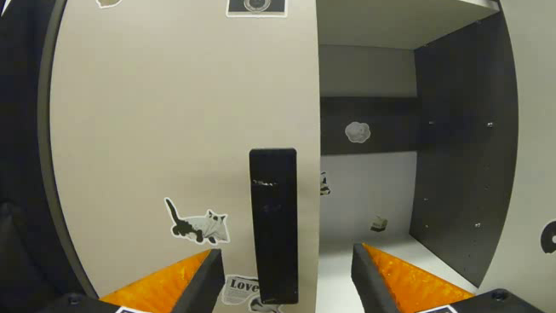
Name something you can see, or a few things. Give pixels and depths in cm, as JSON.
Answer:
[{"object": "shelf", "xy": [397, 8], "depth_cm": 27.5}]

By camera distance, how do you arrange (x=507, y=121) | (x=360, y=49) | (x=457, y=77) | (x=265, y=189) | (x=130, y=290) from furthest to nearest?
(x=360, y=49) > (x=457, y=77) > (x=507, y=121) > (x=265, y=189) > (x=130, y=290)

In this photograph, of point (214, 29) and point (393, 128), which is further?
point (393, 128)

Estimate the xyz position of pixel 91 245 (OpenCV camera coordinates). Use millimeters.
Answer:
(-194, 112, 224)

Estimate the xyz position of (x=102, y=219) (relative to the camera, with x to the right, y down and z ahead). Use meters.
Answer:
(-0.168, 0.074, 0.218)

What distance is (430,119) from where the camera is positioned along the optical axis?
45.6 cm

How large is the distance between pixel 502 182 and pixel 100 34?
48.6 cm

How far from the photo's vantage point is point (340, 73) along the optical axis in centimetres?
49.6

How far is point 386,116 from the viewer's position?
51.6cm

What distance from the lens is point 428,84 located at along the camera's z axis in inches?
17.54

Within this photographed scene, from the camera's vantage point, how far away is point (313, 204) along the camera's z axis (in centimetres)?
21.3

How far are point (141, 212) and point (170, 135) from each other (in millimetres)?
85

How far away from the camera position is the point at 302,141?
20.5cm

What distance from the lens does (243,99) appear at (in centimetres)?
20.0

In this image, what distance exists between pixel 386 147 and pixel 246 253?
0.413 meters

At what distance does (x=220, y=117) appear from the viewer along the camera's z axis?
20.2cm

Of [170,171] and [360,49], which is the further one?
[360,49]

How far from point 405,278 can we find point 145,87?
0.757ft
